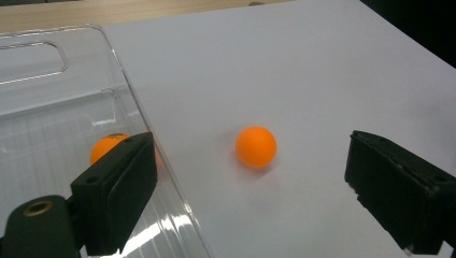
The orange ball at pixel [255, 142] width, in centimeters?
Close to 3.7cm.
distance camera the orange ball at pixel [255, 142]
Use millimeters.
The orange ball at pixel [255, 142] sits about 212mm away.
